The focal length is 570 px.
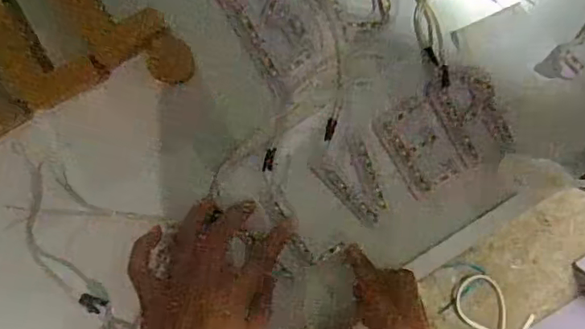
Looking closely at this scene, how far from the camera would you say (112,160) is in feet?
1.55

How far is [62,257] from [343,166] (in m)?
0.24

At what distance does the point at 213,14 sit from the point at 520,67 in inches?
10.80

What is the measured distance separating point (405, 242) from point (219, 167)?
0.17 metres

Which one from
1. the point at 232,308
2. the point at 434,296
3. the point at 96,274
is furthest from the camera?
the point at 434,296

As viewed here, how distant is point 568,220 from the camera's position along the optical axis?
1.28 m

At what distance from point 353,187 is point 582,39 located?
0.812 feet

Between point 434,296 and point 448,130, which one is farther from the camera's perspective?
point 434,296

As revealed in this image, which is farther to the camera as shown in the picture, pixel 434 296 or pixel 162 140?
pixel 434 296

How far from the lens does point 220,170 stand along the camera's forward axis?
1.571 feet

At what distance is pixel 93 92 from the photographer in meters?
0.47

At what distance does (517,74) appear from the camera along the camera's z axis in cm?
50.4

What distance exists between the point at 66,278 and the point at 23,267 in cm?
3.5

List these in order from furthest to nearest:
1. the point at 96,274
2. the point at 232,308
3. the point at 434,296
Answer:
1. the point at 434,296
2. the point at 96,274
3. the point at 232,308

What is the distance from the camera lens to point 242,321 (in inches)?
17.41

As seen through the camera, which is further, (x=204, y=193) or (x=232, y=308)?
(x=204, y=193)

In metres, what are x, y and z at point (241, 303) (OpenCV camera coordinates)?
(-0.040, 0.108, 0.439)

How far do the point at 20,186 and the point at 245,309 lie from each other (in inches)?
8.19

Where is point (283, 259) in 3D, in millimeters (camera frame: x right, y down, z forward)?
(-7, 81, 481)

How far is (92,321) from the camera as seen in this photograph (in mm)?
477

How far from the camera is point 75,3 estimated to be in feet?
1.49

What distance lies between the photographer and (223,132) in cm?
47.7

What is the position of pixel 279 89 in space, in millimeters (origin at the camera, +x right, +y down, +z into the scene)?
(-10, -63, 476)
